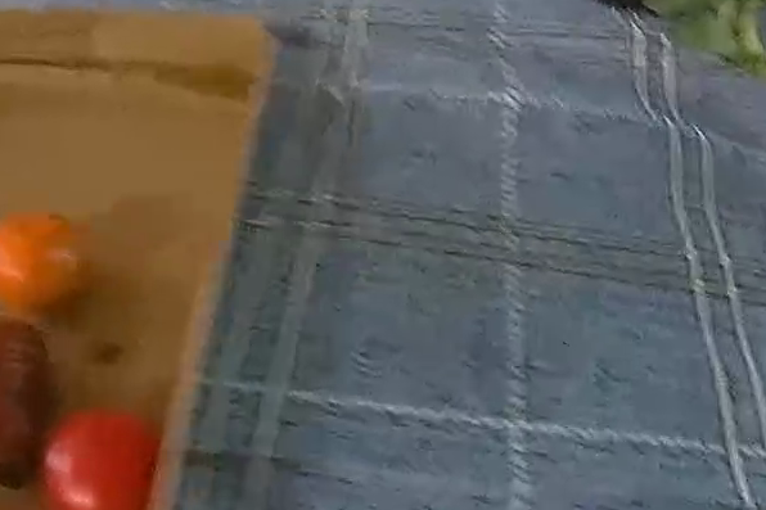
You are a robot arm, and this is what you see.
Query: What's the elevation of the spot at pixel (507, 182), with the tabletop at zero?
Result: 0.000 m
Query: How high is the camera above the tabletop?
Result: 0.182 m
